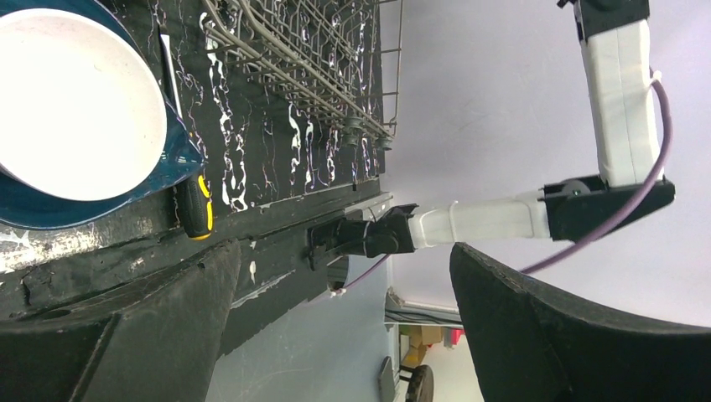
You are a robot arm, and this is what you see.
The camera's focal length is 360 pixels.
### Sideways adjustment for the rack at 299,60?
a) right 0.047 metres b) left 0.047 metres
b

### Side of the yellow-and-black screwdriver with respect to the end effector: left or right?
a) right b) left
b

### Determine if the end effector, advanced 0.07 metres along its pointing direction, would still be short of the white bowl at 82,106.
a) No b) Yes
b

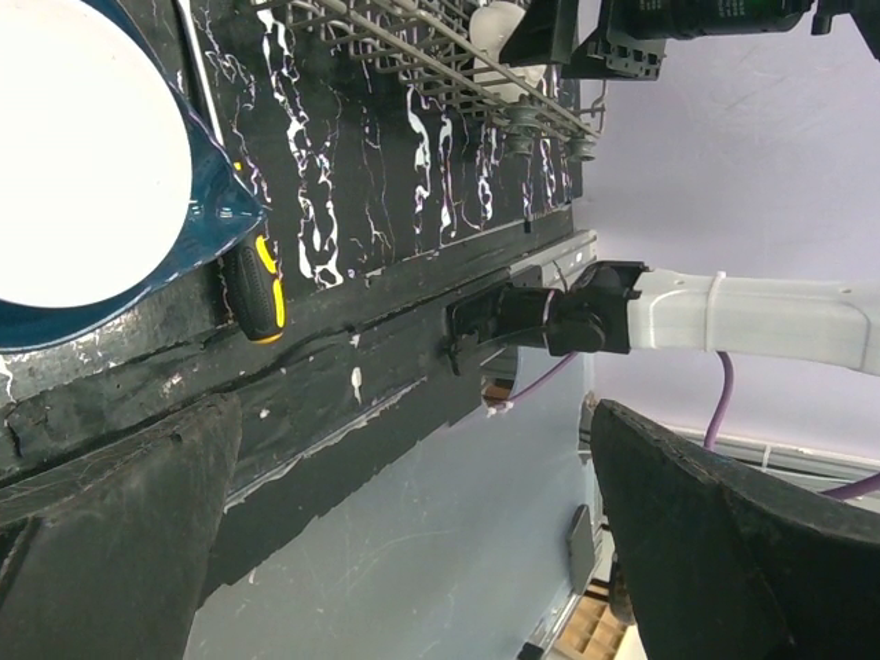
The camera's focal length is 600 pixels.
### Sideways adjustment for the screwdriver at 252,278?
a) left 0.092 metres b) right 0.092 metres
a

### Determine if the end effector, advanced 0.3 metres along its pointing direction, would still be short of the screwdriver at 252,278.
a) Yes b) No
b

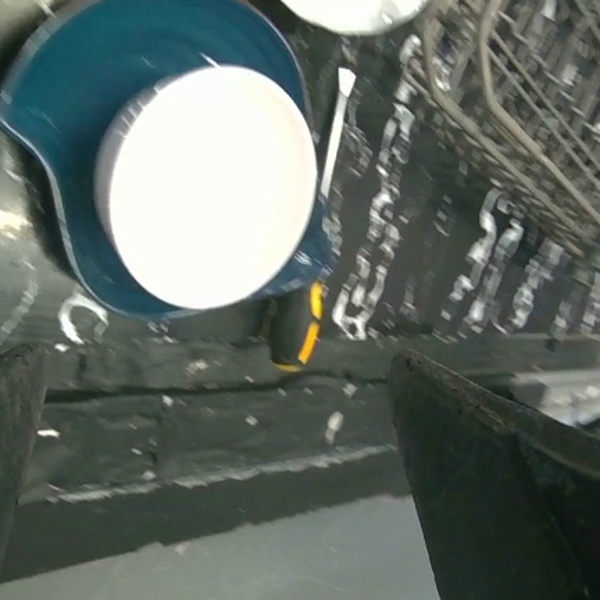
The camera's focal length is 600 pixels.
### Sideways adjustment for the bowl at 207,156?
left 0.005 metres

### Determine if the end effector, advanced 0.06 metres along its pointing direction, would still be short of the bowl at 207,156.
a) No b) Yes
b

